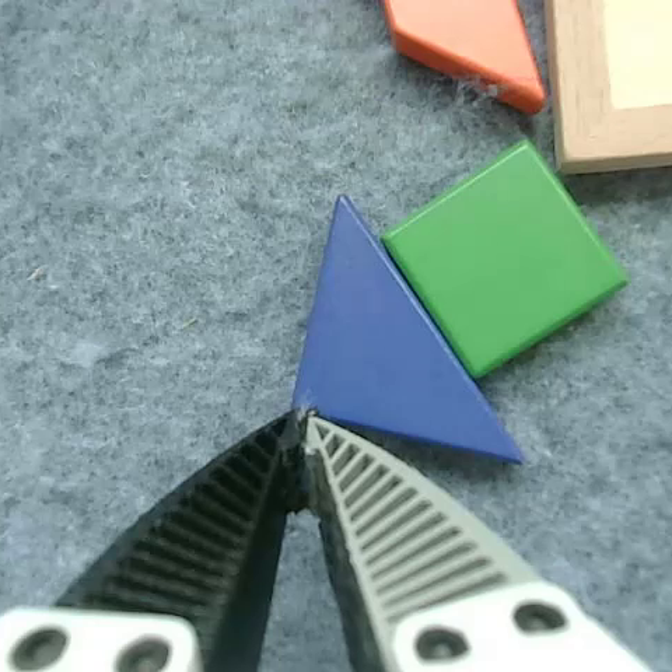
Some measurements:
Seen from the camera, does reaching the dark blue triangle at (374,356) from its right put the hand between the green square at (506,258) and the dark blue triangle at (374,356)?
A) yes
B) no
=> A)
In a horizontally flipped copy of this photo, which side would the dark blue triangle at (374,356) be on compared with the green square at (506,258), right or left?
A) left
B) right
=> B)
